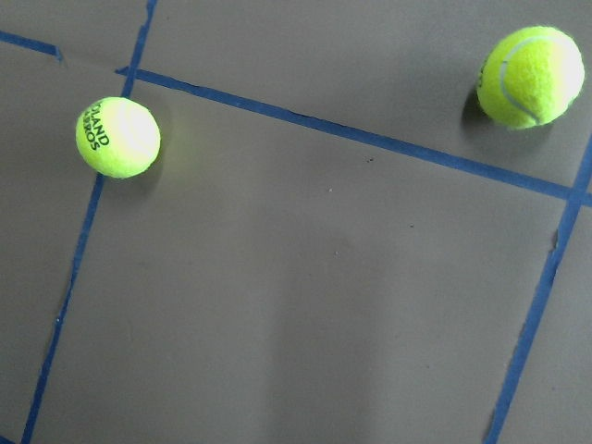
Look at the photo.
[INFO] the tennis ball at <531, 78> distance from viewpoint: 283 mm
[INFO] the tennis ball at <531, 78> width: 64 mm
